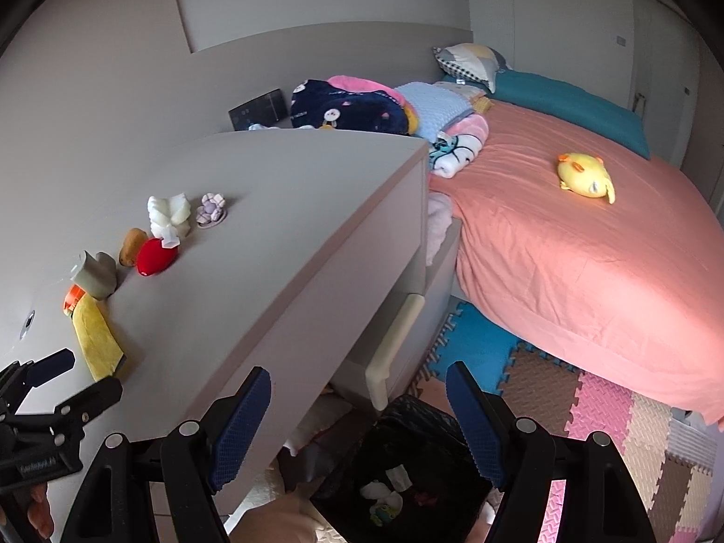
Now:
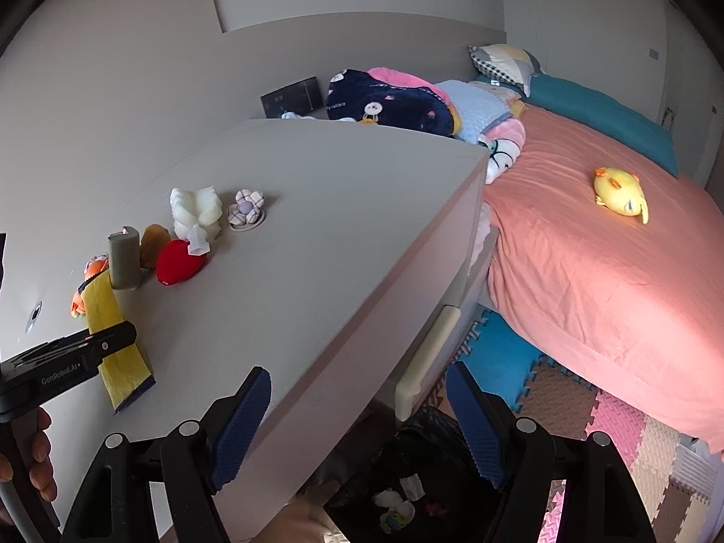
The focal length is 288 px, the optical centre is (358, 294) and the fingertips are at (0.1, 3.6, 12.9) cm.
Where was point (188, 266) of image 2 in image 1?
[162, 260]
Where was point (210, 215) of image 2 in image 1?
[181, 215]
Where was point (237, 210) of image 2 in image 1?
[203, 210]
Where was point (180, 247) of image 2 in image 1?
[156, 244]
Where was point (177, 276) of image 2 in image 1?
[154, 267]
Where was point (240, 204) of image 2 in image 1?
[206, 206]
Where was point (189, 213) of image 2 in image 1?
[163, 215]
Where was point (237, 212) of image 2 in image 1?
[203, 212]
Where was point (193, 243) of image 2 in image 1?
[166, 239]
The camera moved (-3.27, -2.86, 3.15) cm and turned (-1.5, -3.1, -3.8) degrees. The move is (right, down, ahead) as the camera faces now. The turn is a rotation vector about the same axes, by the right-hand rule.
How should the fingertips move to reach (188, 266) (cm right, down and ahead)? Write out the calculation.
Match in image 1: (162, 260)
Lens distortion: too large to triangulate
Depth ≈ 20.4 cm
Right of the camera ≈ -13.9 cm
Down from the camera ≈ -2.3 cm
From the fingertips = (right, down, depth) − fingertips = (-13.9, -2.3, 20.4) − (0.1, 3.6, 12.9) = (-14.0, -5.9, 7.5) cm
Would the fingertips close on that exact spot? no
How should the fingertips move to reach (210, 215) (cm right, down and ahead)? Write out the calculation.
Match in image 1: (181, 215)
Lens distortion: too large to triangulate
Depth ≈ 21.6 cm
Right of the camera ≈ -12.6 cm
Down from the camera ≈ -6.8 cm
From the fingertips = (right, down, depth) − fingertips = (-12.6, -6.8, 21.6) − (0.1, 3.6, 12.9) = (-12.7, -10.4, 8.7) cm
Would the fingertips close on that exact spot? no
